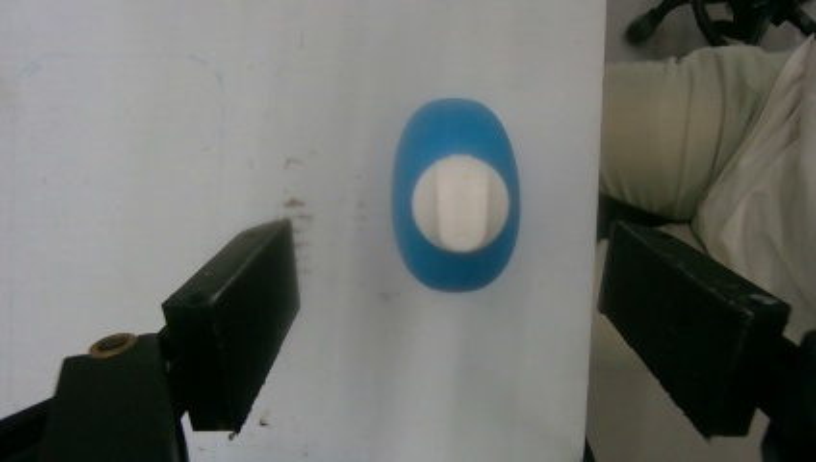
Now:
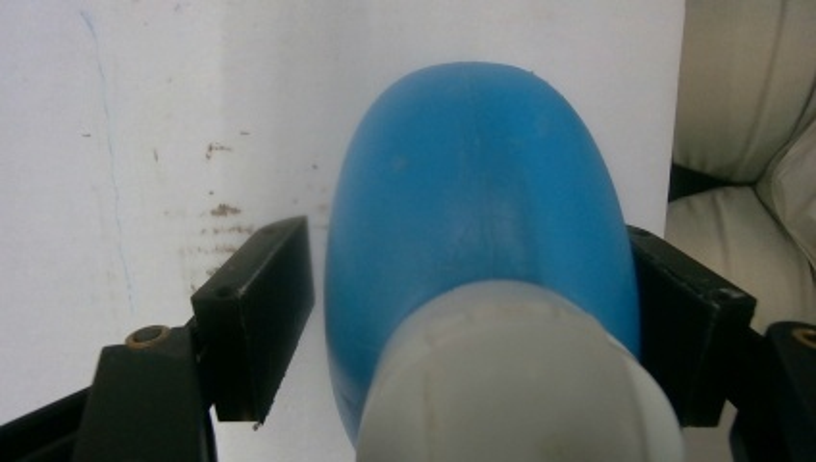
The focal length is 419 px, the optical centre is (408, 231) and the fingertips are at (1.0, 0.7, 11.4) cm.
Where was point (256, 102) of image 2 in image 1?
[322, 132]
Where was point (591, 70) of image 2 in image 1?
[542, 120]
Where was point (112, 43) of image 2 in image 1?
[232, 91]
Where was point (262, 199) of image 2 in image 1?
[320, 196]
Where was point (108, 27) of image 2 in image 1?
[232, 82]
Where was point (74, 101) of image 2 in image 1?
[201, 127]
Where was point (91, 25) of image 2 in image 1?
[221, 81]
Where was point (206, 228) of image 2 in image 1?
[279, 214]
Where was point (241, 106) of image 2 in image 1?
[311, 133]
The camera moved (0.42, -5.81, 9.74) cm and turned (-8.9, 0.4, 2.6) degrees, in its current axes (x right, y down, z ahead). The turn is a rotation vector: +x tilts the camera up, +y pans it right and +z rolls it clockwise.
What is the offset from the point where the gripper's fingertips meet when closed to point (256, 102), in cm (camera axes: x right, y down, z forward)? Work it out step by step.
Match in image 1: (322, 132)
Lens distortion: small
Corrected for the turn = (322, 132) rotated by (8.9, -0.4, -2.6) degrees = (308, 64)
Shift in x = 308 - 256 = 52 px
Pixels from centre = 308 - 408 = -100 px
Depth = (focal length * move right - pixels from centre * move ahead) / shift = (419 * 0.42 - (-100) * 9.74) / 52 = (175.98 - (-974)) / 52 = 1149.98 / 52 = 22.1 cm
Right of the camera = (x - centre x) * depth / focal length = (256 - 408) * 22.1 / 419 = -8.0 cm
Down from the camera = (y - centre y) * depth / focal length = (102 - 231) * 22.1 / 419 = -6.8 cm
Offset = (right, down, depth) - fingertips = (-8.0, -6.8, 22.1) - (1.0, 0.7, 11.4) = (-9.0, -7.5, 10.7) cm
Would closing now pinch that exact spot? no
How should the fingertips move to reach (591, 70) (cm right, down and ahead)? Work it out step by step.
Match in image 1: (542, 120)
Lens distortion: small
Corrected for the turn = (542, 120) rotated by (8.9, -0.4, -2.6) degrees = (539, 41)
Shift in x = 539 - 591 = -52 px
Pixels from centre = 539 - 408 = 131 px
Depth = (focal length * move right - pixels from centre * move ahead) / shift = (419 * 0.42 - 131 * 9.74) / (-52) = (175.98 - 1275.94) / (-52) = -1099.96 / (-52) = 21.2 cm
Right of the camera = (x - centre x) * depth / focal length = (591 - 408) * 21.2 / 419 = 9.3 cm
Down from the camera = (y - centre y) * depth / focal length = (70 - 231) * 21.2 / 419 = -8.1 cm
Offset = (right, down, depth) - fingertips = (9.3, -8.1, 21.2) - (1.0, 0.7, 11.4) = (8.3, -8.8, 9.8) cm
Would closing now pinch that exact spot? no
